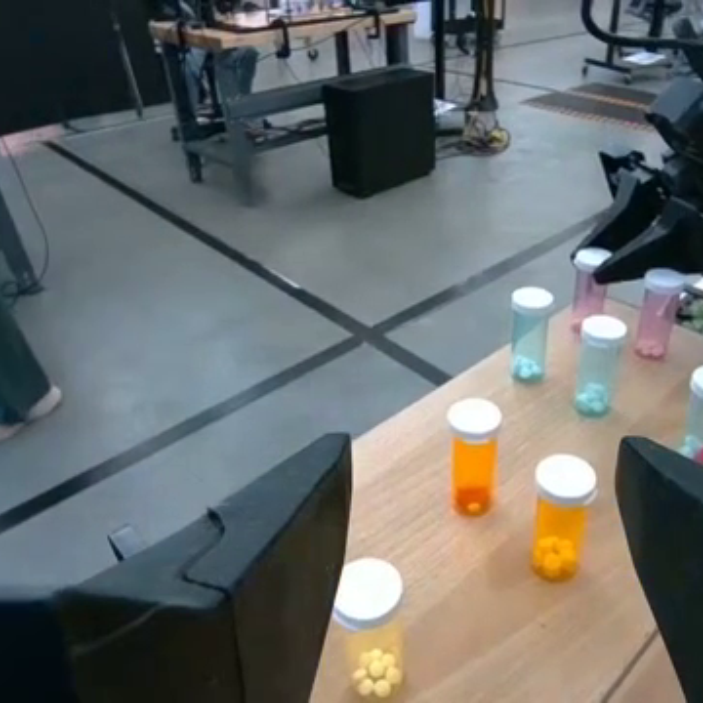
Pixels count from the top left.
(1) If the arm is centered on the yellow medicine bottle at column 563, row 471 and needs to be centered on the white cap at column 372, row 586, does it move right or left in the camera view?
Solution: Left
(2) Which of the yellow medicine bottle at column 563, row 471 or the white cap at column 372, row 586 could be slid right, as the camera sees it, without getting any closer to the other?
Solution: The yellow medicine bottle
